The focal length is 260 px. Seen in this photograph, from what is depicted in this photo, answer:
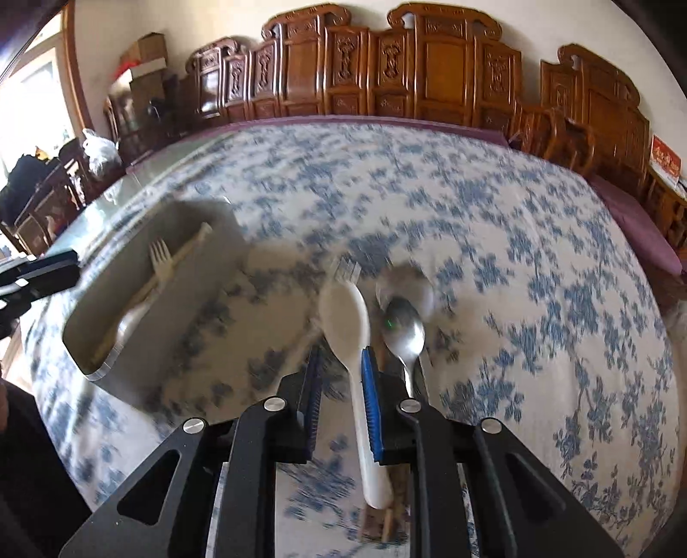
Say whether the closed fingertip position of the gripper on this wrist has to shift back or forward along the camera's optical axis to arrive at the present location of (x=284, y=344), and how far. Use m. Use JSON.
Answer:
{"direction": "forward", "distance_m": 0.060}

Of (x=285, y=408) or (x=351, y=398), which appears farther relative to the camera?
(x=351, y=398)

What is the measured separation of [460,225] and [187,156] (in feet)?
2.289

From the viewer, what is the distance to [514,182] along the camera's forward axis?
1.122 feet

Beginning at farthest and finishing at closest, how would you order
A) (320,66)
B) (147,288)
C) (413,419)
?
1. (320,66)
2. (147,288)
3. (413,419)

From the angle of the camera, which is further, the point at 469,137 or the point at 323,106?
the point at 323,106

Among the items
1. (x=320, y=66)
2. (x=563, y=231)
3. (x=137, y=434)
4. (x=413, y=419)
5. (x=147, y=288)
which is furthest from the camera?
(x=320, y=66)

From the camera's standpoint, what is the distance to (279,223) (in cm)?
29.0

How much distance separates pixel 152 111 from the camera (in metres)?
1.111

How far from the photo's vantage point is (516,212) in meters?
0.284

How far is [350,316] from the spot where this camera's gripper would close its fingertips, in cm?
5.8

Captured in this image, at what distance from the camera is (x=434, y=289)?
212 mm

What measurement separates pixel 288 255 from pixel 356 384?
0.144 meters

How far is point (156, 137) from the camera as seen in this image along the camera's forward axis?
1235 mm

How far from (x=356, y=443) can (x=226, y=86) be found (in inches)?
72.78

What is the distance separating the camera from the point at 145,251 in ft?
0.796

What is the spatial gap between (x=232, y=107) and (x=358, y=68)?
2.694ft

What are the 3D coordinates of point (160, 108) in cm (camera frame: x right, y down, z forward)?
(-122.1, -121.7, 114.1)

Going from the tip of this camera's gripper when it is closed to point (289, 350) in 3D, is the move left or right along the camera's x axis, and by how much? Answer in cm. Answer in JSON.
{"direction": "left", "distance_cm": 3.9}

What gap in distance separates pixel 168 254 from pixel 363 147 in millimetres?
372

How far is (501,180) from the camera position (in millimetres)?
346

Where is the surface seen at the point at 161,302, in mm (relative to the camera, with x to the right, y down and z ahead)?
(-134, 9, 163)

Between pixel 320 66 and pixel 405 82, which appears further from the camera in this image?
pixel 320 66

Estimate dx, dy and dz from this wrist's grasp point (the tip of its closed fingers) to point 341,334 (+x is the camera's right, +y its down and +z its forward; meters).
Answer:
(-0.001, -0.006, 0.051)

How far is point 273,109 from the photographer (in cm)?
118.1

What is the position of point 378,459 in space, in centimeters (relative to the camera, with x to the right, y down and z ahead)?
(1.0, 4.9, 6.5)

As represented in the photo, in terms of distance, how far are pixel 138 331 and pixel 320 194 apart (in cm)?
26.3
